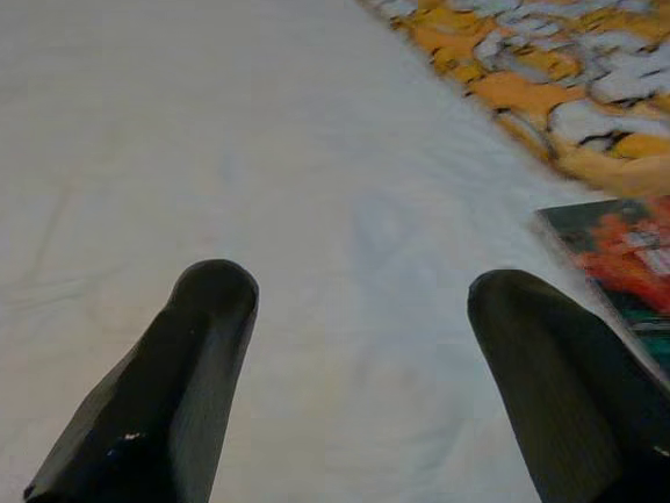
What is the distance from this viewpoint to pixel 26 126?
433mm

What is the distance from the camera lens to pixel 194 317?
77 millimetres

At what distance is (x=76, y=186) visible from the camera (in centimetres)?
36.8

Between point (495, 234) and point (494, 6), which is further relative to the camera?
point (494, 6)

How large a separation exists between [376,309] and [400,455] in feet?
0.299

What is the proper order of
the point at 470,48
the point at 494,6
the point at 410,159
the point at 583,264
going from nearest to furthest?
the point at 583,264, the point at 410,159, the point at 470,48, the point at 494,6

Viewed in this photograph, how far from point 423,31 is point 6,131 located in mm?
554

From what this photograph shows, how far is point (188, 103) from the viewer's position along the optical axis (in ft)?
1.623

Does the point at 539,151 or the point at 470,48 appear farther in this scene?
the point at 470,48

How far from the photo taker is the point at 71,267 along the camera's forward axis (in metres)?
0.303

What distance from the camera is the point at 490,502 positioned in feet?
0.727

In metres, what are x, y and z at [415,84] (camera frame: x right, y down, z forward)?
(0.098, -0.204, 0.579)

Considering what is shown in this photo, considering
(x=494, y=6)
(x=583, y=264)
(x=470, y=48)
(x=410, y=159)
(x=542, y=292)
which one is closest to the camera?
(x=542, y=292)

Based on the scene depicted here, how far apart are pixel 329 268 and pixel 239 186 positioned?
0.118 meters

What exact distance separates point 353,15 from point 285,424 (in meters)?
0.727

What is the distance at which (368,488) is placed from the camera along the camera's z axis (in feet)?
0.722

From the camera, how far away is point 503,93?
53.7cm

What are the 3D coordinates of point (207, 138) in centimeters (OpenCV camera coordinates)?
(-12.0, -10.5, 44.3)

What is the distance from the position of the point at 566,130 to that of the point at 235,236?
1.131 feet

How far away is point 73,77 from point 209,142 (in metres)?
0.217

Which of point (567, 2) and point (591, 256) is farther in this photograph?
point (567, 2)

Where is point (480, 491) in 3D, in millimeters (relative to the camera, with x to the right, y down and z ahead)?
(69, 114, 224)

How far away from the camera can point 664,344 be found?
0.916ft
